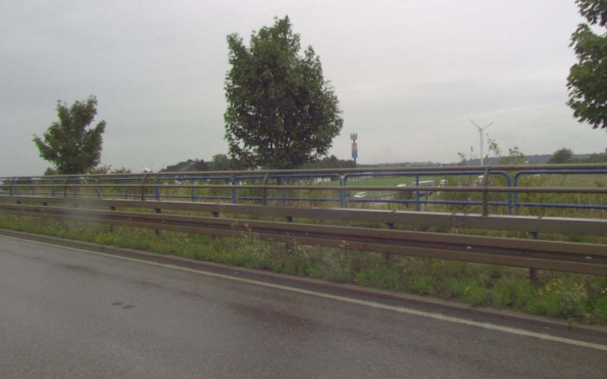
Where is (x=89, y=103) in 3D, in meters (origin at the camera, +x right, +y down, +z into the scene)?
(-13.06, -5.12, 33.86)

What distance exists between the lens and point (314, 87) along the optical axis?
1857 cm

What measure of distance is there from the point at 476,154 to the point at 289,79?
7215 millimetres

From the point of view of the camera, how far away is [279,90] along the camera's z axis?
1740cm

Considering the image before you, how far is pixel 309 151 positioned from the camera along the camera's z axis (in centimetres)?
1893

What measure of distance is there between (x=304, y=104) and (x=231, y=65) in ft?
9.10

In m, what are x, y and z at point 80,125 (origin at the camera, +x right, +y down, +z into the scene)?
(-13.40, -3.76, 33.47)

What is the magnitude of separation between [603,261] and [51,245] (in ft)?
39.1

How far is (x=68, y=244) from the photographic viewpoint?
12210 mm

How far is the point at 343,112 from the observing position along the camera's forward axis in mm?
18453

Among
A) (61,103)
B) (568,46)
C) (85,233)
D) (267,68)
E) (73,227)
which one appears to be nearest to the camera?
(568,46)

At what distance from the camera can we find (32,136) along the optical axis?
34.3 metres

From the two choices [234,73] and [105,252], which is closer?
[105,252]

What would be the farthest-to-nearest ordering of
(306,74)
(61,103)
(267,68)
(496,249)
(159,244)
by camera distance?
(61,103) → (306,74) → (267,68) → (159,244) → (496,249)

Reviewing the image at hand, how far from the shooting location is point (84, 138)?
33635 millimetres

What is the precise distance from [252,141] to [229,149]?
83cm

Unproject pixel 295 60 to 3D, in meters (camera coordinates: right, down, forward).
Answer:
(-0.29, -4.28, 18.52)

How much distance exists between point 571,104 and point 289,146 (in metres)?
9.33

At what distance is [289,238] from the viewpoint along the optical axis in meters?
8.16

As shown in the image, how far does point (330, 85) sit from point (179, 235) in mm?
9727

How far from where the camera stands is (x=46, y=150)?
33.0 metres

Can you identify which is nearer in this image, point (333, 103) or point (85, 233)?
point (85, 233)

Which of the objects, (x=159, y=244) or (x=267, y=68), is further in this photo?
(x=267, y=68)
